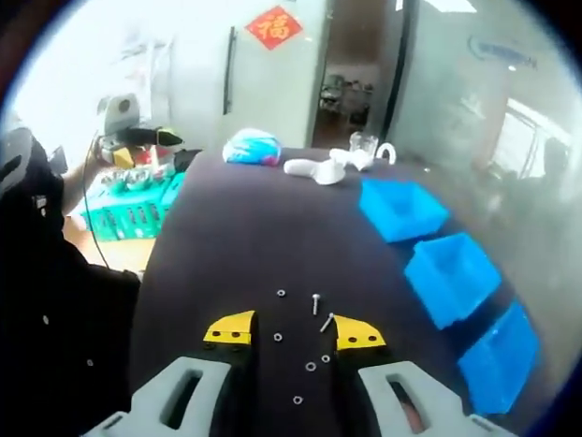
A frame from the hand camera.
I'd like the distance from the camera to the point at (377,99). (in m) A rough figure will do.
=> 0.64 m.
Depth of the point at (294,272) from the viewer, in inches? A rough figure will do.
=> 9 in.
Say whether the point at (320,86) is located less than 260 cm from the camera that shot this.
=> Yes.
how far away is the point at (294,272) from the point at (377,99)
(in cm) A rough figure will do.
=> 76 cm.
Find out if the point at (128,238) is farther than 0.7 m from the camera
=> Yes.
